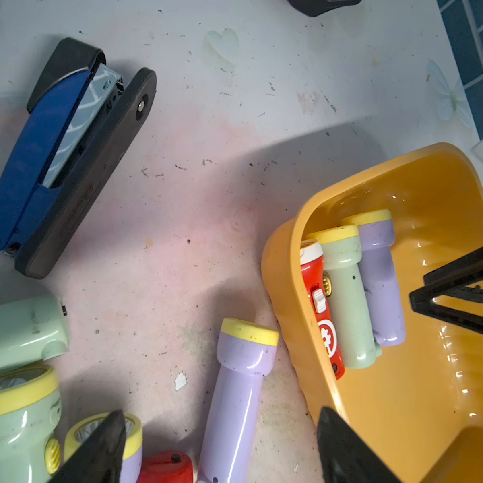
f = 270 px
To point the jaws dead-on at the blue-and-black stapler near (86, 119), how much should they move horizontally and vertically in the tool frame?
Answer: left: 9.1 centimeters / up: 8.3 centimeters
Tell me whether the jaws would still fall short of the blue-and-black stapler once pushed 20 centimeters along their axis. (Y/N)
Answer: N
